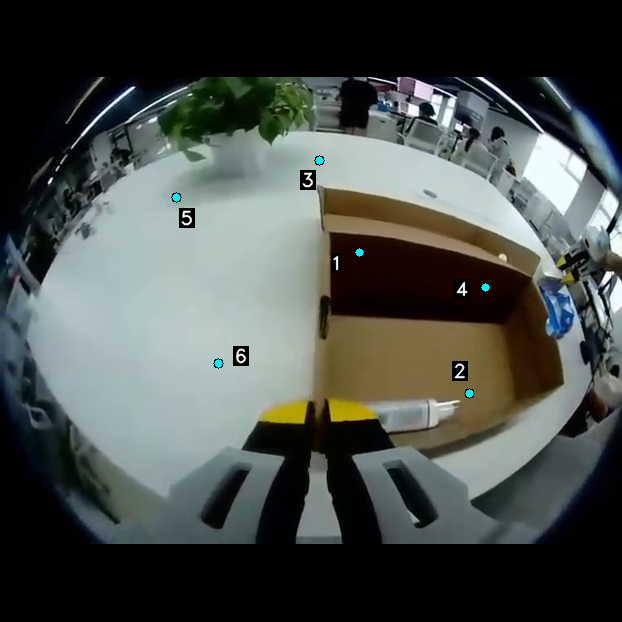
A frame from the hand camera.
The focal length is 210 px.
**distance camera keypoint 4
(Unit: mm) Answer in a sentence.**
It's 189 millimetres away.

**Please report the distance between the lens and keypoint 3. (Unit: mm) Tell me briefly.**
Looks like 461 millimetres.

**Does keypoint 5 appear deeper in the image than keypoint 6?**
yes

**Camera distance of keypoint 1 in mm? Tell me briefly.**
About 172 millimetres.

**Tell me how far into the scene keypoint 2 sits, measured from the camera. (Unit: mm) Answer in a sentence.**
It's about 174 millimetres away.

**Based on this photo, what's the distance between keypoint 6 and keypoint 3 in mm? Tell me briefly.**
Looks like 550 millimetres.

